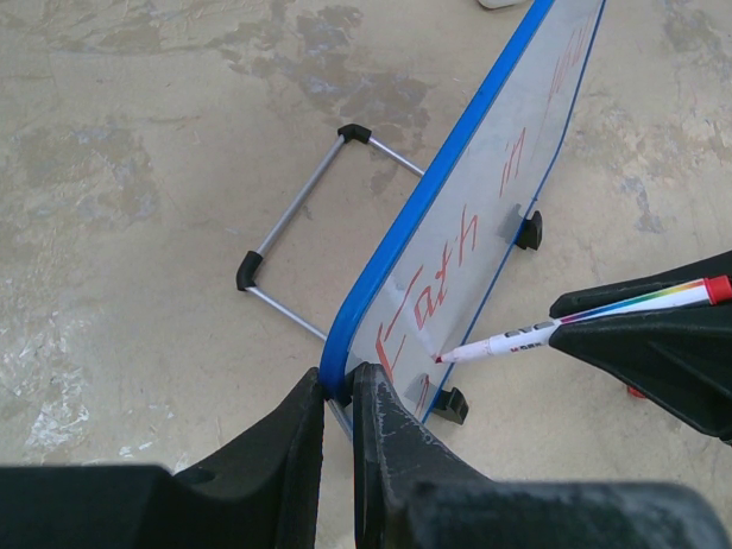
| the red marker cap @ x=718, y=284 left/right of gripper | right |
| the whiteboard @ x=397, y=326 left-right offset | right 1.5 centimeters |
